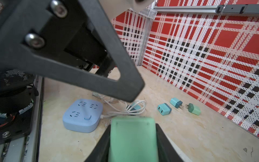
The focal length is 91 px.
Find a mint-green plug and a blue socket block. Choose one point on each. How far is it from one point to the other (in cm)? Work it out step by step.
Mint-green plug: at (133, 133), depth ≈ 7.5 cm
Blue socket block: at (82, 115), depth ≈ 27.0 cm
Difference across the image ≈ 15.7 cm
Depth difference = 27.0 − 7.5 = 19.5 cm
Straight-line distance = √(difference across the image² + depth difference²) = √(15.7² + 19.5²) = 25.0 cm
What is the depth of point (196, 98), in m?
0.613
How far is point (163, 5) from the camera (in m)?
0.692
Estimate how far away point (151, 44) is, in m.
0.831
